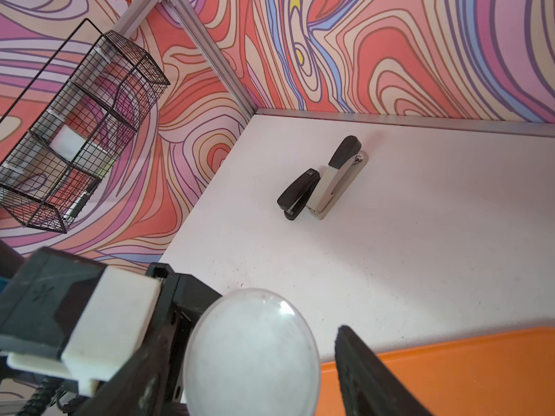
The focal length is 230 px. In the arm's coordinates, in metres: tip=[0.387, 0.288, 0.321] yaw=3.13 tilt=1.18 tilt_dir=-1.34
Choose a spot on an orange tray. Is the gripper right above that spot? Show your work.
Orange tray: at (532, 371)
Spot straight below the gripper: (375, 381)
Gap right in the picture ≈ 0.152 m
Gap up in the picture ≈ 0.006 m
Picture right, in the arm's axes = (cos(yaw), sin(yaw)) = (cos(3.13), sin(3.13)) = (-1.000, 0.012)
Picture up, in the arm's axes = (-sin(yaw), cos(yaw)) = (-0.012, -1.000)
Move = gap right × picture right + gap up × picture up = 0.152 × (-1.000, 0.012) + 0.006 × (-0.012, -1.000) = (-0.152, -0.004) m
Target = tip + move = (0.387, 0.288) + (-0.152, -0.004) = (0.235, 0.284) m
Distance to move = √((-0.152)² + (-0.004)²) = 0.152 m
Lined up (within 0.02 m)? 0.152 ≥ 0.02, so no
